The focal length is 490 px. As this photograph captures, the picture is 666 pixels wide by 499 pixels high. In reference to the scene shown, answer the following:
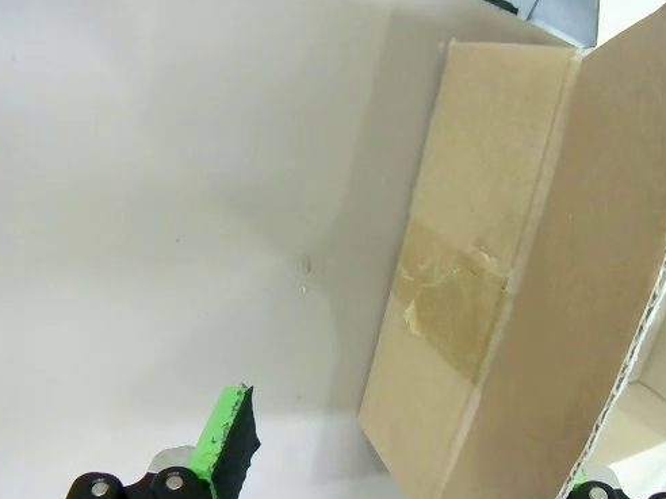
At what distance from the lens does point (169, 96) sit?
21.8 cm

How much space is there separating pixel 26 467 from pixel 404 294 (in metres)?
0.263

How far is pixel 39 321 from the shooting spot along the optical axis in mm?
228

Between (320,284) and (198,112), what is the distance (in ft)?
0.384

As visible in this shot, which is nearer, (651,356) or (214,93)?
(214,93)

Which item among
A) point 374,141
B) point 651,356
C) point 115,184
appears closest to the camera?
point 115,184

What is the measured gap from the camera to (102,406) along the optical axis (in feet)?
0.841

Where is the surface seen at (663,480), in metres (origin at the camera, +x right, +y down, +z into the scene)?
(0.339, 0.232, 0.381)

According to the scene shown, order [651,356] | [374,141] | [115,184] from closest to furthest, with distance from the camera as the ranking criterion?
1. [115,184]
2. [374,141]
3. [651,356]

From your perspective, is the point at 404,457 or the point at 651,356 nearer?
the point at 404,457

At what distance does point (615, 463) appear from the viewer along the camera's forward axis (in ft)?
1.004

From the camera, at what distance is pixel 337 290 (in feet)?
0.934

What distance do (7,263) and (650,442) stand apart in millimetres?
478

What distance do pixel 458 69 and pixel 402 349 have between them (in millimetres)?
152

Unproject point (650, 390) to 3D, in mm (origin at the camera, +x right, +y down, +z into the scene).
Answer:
(334, 143, 426)

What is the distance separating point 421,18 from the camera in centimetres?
24.5

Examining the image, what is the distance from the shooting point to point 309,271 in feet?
0.899

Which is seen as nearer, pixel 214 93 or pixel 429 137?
pixel 214 93

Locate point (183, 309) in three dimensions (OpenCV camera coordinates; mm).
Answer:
(-81, 31, 256)

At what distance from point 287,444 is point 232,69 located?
0.773 ft

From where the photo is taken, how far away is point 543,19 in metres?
0.272

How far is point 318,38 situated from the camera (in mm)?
232

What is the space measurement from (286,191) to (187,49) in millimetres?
89
